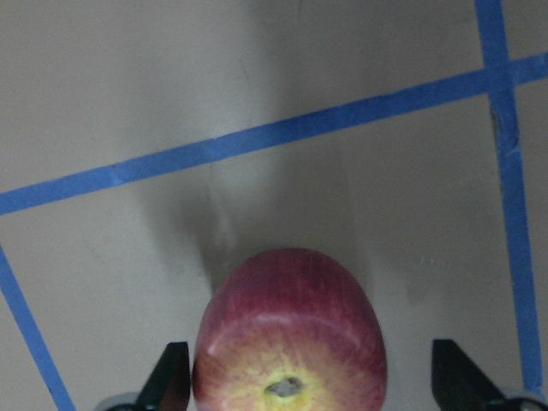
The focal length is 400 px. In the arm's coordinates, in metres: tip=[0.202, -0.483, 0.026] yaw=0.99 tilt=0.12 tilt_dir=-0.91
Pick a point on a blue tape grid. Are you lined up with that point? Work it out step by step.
Blue tape grid: at (501, 74)
Where the gripper would land: (307, 349)
Offset right in the image ~ 0.080 m
Offset up in the image ~ 0.106 m
Image right, in the arm's axes = (cos(yaw), sin(yaw)) = (cos(0.99), sin(0.99)) = (0.549, 0.836)
Image up, in the arm's axes = (-sin(yaw), cos(yaw)) = (-0.836, 0.549)
Move = offset right * image right + offset up * image up = 0.080 * (0.549, 0.836) + 0.106 * (-0.836, 0.549) = (-0.045, 0.125) m
Goal = tip + move = (0.202, -0.483) + (-0.045, 0.125) = (0.157, -0.358) m
Distance to move = sqrt((-0.045)**2 + 0.125**2) = 0.133 m
Lined up (within 0.02 m)? 0.133 >= 0.02, so no
